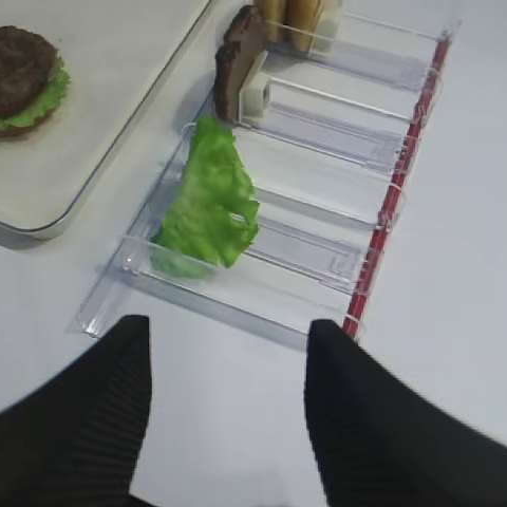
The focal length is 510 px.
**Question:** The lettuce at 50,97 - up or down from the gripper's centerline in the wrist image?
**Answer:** up

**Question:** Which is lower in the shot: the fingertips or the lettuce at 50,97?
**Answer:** the fingertips

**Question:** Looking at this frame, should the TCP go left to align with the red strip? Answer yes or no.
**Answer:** no

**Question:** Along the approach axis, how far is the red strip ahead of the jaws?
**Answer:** about 13.6 inches

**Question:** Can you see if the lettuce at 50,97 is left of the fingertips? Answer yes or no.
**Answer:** yes

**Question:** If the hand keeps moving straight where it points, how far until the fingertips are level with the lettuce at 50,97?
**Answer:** about 13.8 inches

